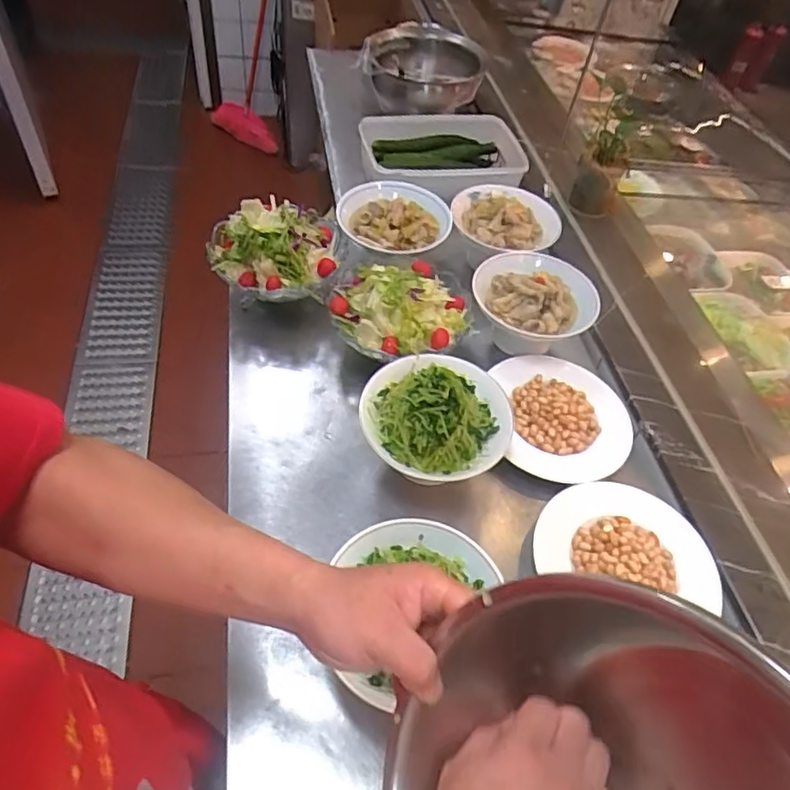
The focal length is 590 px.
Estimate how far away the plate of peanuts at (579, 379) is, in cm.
87.3
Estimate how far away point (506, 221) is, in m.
1.060
